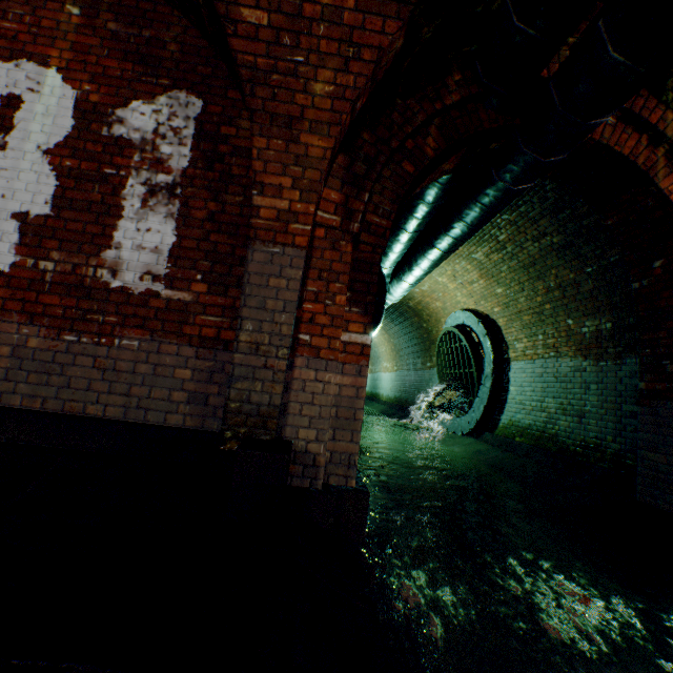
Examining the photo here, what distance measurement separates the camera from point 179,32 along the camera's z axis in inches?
123

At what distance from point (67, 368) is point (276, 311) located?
5.68ft

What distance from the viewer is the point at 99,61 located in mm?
3033

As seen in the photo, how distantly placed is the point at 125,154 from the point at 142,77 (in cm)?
76

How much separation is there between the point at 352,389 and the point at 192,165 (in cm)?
243

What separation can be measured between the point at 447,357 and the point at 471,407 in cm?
179

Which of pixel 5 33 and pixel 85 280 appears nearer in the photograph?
pixel 85 280

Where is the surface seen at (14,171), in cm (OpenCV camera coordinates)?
(-273, -140, 285)

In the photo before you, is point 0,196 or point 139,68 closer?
point 0,196

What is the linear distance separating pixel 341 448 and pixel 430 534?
62.0 inches

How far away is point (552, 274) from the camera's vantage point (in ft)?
19.7

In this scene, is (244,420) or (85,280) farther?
(85,280)

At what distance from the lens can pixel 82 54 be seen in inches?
119

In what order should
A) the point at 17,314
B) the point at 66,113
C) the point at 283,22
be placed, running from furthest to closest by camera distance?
the point at 66,113
the point at 17,314
the point at 283,22

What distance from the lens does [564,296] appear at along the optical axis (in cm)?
589

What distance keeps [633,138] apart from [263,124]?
3.66 m

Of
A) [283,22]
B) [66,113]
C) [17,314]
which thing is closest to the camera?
[283,22]

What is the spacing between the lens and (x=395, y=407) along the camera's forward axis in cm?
1617

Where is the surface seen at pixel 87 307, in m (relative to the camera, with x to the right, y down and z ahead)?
(-2.04, -0.24, 2.77)

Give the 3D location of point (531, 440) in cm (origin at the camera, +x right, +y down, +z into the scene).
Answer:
(376, 200, 649)

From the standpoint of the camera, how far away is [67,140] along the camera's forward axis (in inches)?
115

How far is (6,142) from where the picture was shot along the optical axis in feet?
9.45

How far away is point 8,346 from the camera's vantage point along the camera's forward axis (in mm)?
2682
